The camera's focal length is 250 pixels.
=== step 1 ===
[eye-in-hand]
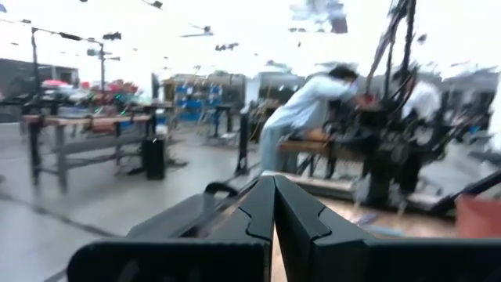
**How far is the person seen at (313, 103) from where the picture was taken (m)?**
1.99

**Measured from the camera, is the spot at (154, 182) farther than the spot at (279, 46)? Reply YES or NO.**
NO

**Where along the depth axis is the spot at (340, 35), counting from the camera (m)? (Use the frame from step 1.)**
4.85

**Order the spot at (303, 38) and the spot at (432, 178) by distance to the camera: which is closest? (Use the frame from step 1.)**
spot at (432, 178)

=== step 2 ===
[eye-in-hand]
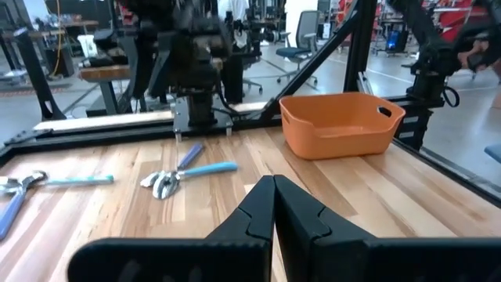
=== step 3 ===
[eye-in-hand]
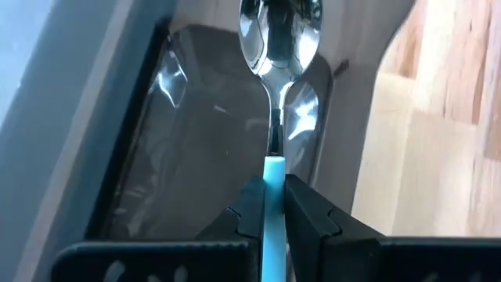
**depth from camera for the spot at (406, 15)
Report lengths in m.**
0.18

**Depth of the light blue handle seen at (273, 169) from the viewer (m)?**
0.10

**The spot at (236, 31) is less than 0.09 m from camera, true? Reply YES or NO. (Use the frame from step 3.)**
NO

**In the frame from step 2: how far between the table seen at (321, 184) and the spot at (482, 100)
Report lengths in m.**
4.16

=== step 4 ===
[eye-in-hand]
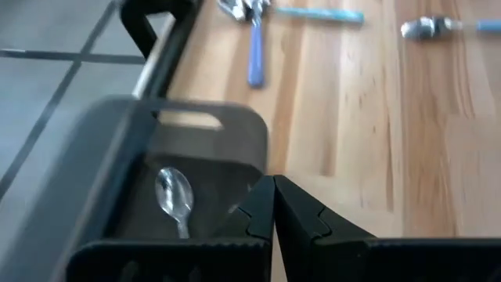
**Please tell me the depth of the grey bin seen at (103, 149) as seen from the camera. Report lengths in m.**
0.21

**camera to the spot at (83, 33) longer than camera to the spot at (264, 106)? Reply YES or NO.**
YES

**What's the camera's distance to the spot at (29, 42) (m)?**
1.83

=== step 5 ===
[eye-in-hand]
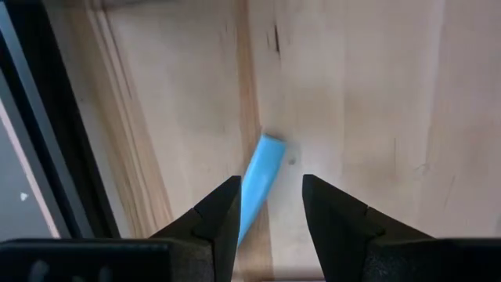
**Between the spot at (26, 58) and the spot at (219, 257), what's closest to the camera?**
spot at (219, 257)

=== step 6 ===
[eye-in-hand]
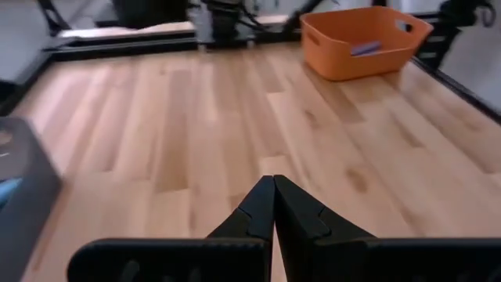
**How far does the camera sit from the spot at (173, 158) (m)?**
0.33

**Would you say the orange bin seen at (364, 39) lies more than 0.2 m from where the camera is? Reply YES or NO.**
YES

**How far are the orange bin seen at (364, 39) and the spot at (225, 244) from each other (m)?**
0.62

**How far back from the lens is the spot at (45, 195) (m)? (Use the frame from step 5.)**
0.13

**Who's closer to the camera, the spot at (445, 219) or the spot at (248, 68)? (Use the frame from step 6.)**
spot at (445, 219)

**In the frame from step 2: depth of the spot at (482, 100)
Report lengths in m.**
3.29

